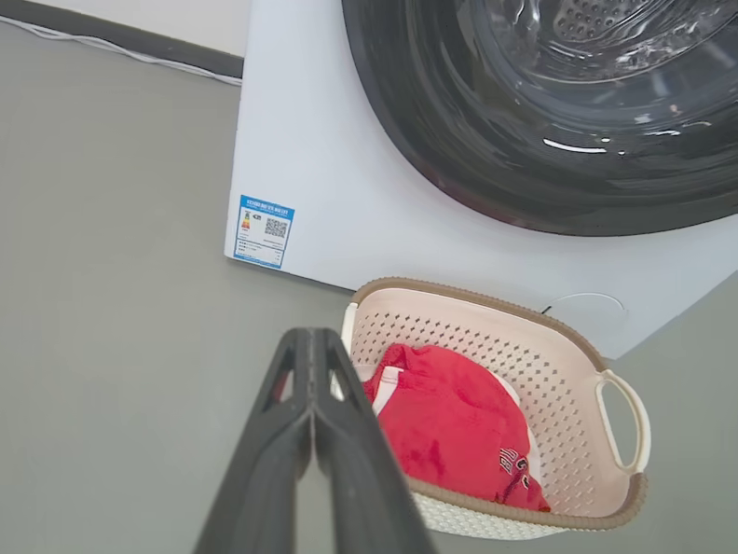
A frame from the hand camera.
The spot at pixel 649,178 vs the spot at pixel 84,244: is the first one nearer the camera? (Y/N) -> Y.
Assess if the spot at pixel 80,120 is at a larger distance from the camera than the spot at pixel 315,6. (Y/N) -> Y.
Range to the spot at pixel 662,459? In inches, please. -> 26.3 in.
